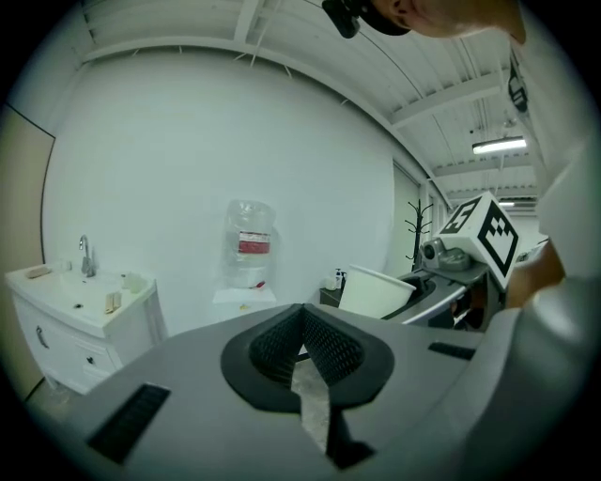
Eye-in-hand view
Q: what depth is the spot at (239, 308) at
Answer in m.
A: It's 0.581 m away.
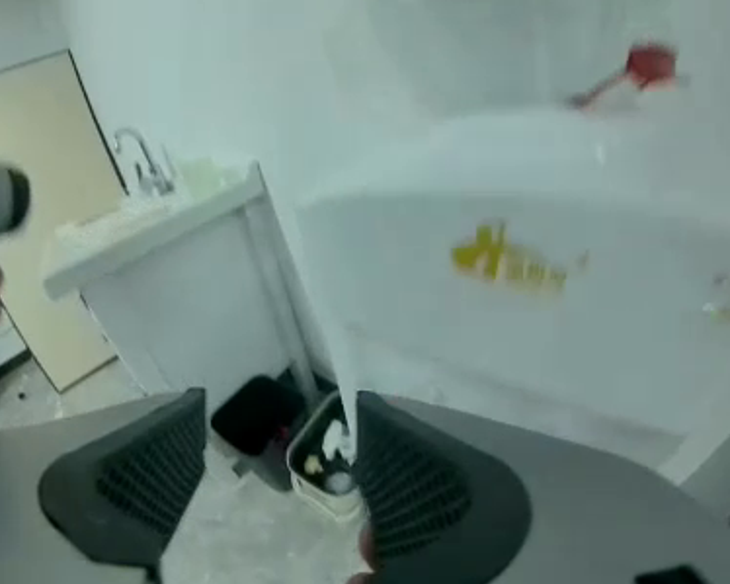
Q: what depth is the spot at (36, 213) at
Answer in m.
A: It's 0.852 m away.
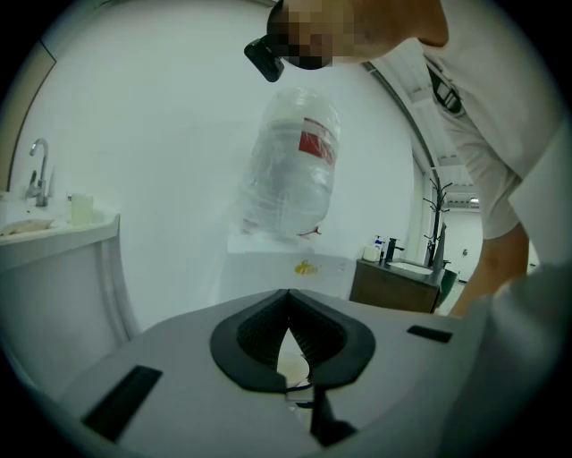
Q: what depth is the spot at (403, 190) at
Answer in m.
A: It's 1.070 m away.
